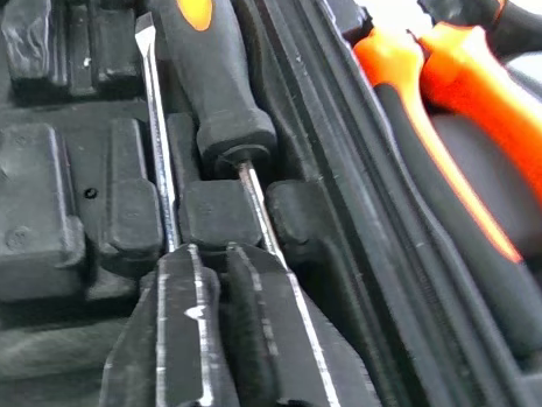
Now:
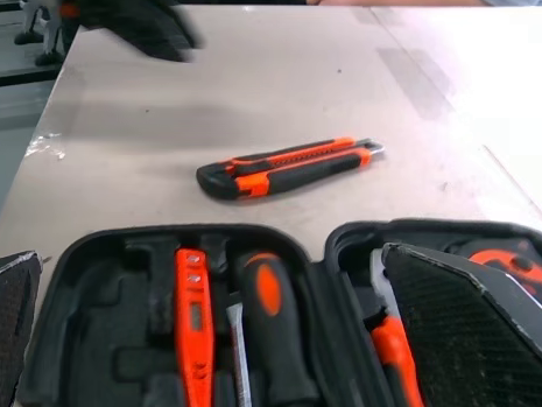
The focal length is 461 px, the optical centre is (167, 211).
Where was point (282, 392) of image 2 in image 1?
[218, 131]
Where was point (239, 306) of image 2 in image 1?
[150, 30]
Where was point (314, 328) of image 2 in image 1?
[265, 48]
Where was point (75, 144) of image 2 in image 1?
out of view
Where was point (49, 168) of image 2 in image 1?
out of view
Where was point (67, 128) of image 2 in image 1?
out of view
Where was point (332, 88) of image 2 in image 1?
out of view
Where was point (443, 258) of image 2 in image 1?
on the gripper
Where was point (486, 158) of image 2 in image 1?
out of view
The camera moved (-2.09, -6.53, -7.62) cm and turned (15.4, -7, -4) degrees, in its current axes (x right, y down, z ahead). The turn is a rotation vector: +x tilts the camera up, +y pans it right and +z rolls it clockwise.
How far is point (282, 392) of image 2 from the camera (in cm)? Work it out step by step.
Match in image 1: (218, 131)
Lens distortion: small
Without the rotation = (218, 131) rotated by (-15.4, 7, 4) degrees = (277, 261)
Disparity in y = 261 − 392 = -131 px
Pixels from centre = 261 − 211 = 50 px
Depth = (focal length × move down − pixels from centre × move ahead) / disparity = (461 × (-6.53) − 50 × (-7.62)) / (-131) = (-3010.33 − (-381)) / (-131) = -2629.33 / (-131) = 20.1 cm
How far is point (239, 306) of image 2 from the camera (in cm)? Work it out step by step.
Match in image 1: (150, 30)
Lens distortion: small
Without the rotation = (150, 30) rotated by (-15.4, 7, 4) degrees = (214, 163)
Disparity in y = 163 − 306 = -143 px
Pixels from centre = 163 − 211 = -48 px
Depth = (focal length × move down − pixels from centre × move ahead) / disparity = (461 × (-6.53) − (-48) × (-7.62)) / (-143) = (-3010.33 − 365.76) / (-143) = -3376.09 / (-143) = 23.6 cm
